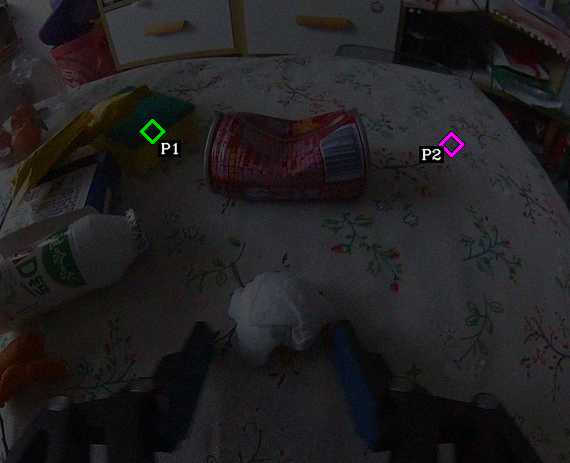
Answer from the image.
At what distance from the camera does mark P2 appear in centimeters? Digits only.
19.3
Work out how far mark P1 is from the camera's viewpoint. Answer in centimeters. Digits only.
16.1
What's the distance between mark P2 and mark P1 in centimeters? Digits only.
22.1
